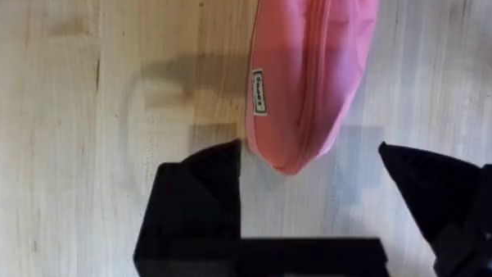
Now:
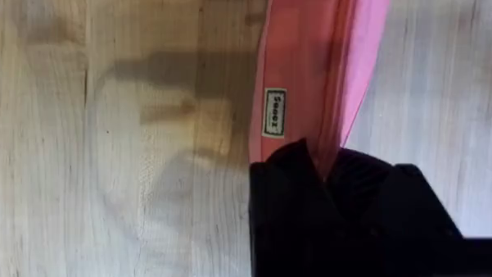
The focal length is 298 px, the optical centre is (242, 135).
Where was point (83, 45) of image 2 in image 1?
[96, 37]
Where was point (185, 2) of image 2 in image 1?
out of view
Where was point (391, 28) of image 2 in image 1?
[382, 19]
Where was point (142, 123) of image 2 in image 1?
[146, 108]
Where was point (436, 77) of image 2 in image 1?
[427, 66]
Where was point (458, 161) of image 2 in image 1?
[450, 148]
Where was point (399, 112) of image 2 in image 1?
[390, 100]
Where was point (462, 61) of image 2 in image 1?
[453, 50]
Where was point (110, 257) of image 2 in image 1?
[117, 231]
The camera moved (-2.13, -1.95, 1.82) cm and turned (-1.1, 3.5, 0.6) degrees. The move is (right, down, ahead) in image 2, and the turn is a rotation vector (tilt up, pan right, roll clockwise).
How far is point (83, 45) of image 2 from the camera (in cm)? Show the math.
Match in image 1: (96, 37)
Lens distortion: small
Corrected for the turn = (96, 37) rotated by (1.1, -3.5, -0.6) degrees = (71, 29)
Parallax in y = 29 - 45 = -16 px
Pixels from centre = 29 - 135 = -106 px
Depth = (focal length * move down - pixels from centre * move ahead) / parallax = (298 * (-1.95) - (-106) * 1.82) / (-16) = (-581.1 - (-192.92)) / (-16) = -388.18 / (-16) = 24.3 cm
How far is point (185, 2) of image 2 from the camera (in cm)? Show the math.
Match in image 1: out of view, so can't triangulate
Estimated depth ≈ 25.5 cm
